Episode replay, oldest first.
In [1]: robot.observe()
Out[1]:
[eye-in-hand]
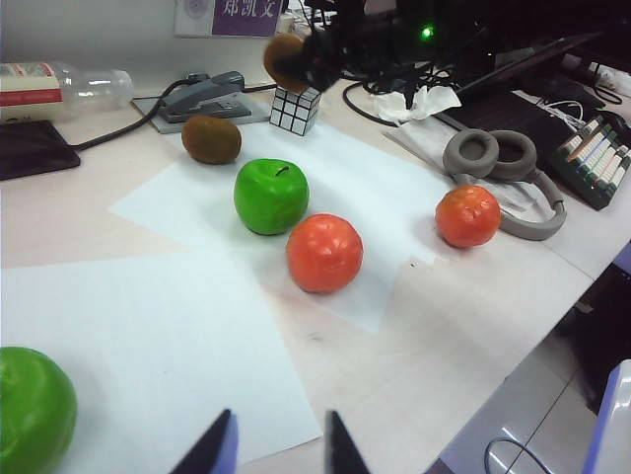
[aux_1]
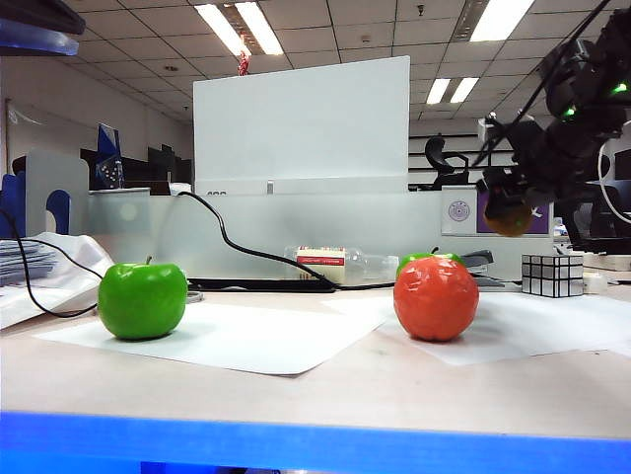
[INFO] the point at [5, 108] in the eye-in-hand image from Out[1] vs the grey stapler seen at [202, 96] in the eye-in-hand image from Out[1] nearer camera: The point at [5, 108] in the eye-in-hand image from Out[1].
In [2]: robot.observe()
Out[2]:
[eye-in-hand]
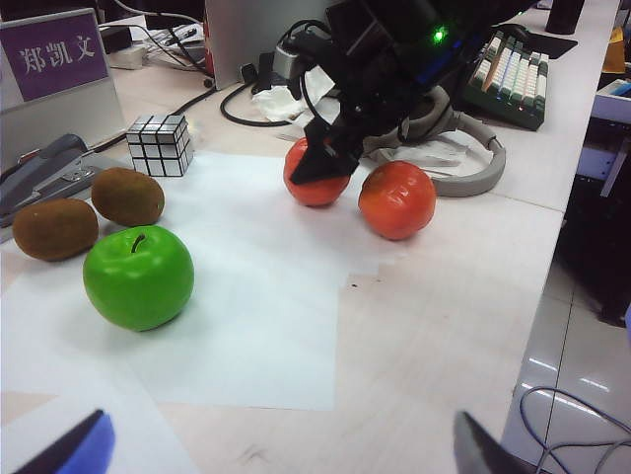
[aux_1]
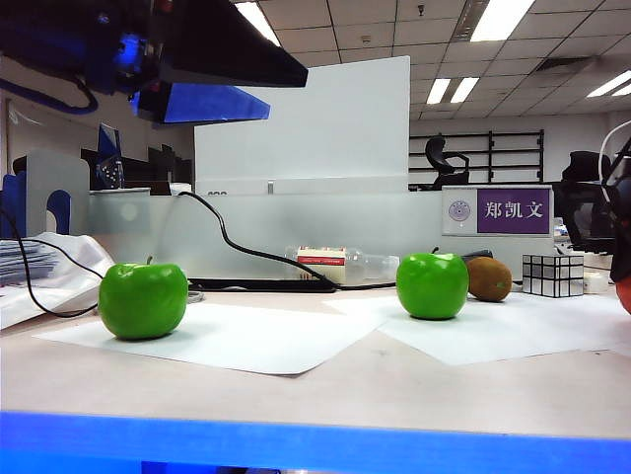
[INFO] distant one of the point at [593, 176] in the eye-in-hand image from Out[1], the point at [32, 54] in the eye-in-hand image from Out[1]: The point at [593, 176] in the eye-in-hand image from Out[1].
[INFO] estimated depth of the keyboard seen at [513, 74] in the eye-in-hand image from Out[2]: 76.6cm.
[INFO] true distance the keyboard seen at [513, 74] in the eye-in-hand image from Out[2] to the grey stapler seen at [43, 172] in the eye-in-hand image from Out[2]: 71.6cm.
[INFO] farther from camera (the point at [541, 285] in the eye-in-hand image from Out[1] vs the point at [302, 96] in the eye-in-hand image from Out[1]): The point at [302, 96] in the eye-in-hand image from Out[1].
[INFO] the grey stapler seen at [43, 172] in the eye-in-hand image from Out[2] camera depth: 49.3cm.
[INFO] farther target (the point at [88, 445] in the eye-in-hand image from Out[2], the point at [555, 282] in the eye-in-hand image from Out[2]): The point at [555, 282] in the eye-in-hand image from Out[2].
